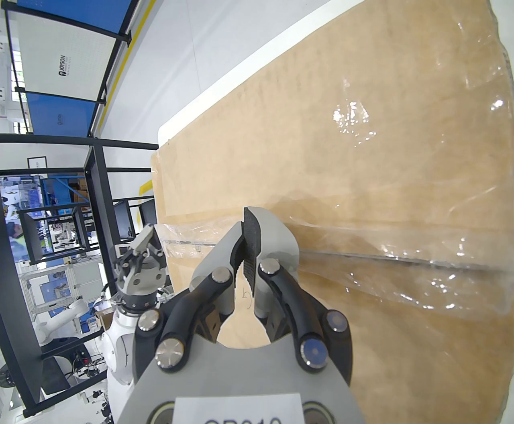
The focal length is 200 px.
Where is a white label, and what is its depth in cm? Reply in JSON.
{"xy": [274, 408], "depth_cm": 5.5}
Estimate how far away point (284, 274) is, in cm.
7.6
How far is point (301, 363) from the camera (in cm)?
6.0
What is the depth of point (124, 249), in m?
0.381
